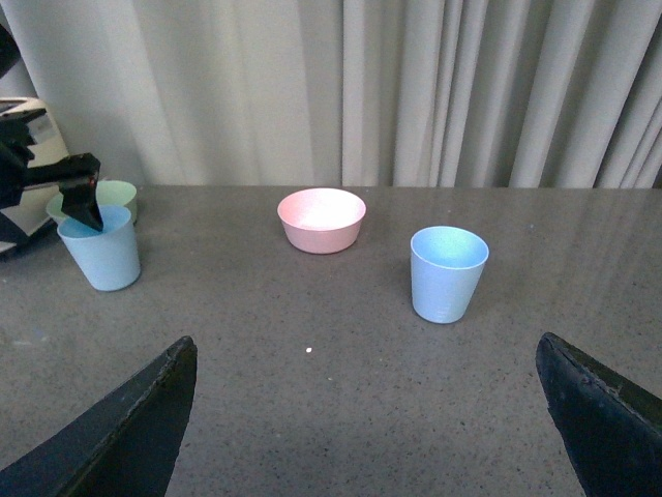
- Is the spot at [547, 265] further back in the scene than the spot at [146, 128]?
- no
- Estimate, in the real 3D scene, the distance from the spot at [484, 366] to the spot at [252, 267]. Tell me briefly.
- About 29.7 centimetres.
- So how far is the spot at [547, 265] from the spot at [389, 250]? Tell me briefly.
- Estimated: 20.5 centimetres.
